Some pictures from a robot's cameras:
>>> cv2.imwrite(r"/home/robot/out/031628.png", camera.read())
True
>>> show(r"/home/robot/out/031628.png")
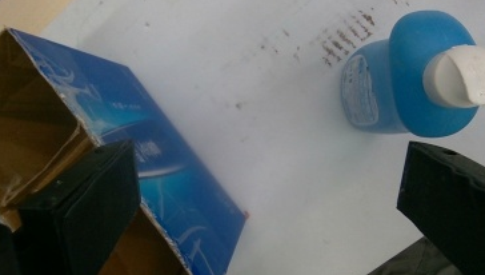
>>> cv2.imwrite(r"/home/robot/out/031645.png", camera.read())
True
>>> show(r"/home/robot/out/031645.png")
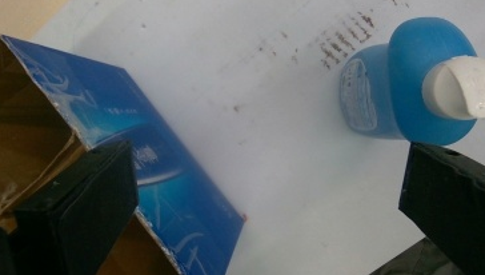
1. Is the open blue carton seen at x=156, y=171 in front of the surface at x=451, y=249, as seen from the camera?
Nope.
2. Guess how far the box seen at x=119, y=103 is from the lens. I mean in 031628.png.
26.9 centimetres.
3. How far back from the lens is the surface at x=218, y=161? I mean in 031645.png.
36.0 centimetres.
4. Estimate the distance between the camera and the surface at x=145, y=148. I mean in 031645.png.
26.6 centimetres.
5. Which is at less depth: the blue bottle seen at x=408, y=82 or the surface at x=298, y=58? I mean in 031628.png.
The blue bottle seen at x=408, y=82.
